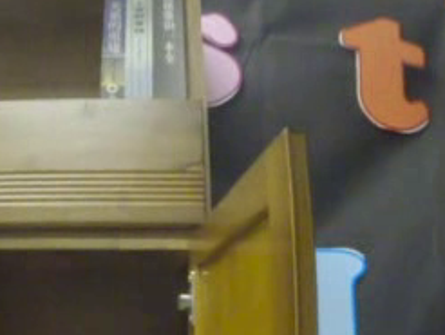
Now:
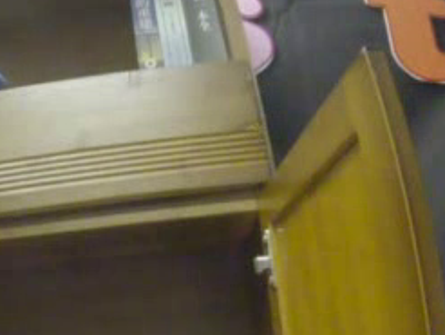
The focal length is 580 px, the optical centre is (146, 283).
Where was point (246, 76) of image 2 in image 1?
[198, 117]
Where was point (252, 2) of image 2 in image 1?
[228, 31]
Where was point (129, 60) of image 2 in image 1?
[92, 84]
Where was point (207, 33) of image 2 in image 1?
[170, 65]
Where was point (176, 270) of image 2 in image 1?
[111, 290]
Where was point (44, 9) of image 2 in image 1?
[23, 17]
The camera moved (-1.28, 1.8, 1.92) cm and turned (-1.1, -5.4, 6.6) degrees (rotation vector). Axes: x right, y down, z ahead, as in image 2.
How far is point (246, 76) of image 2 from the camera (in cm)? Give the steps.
Same point in image 1: (198, 117)
Lens distortion: too large to triangulate
Depth ≈ 53.5 cm
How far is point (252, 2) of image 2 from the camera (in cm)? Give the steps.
Same point in image 1: (228, 31)
Lens distortion: too large to triangulate
Depth ≈ 95.1 cm
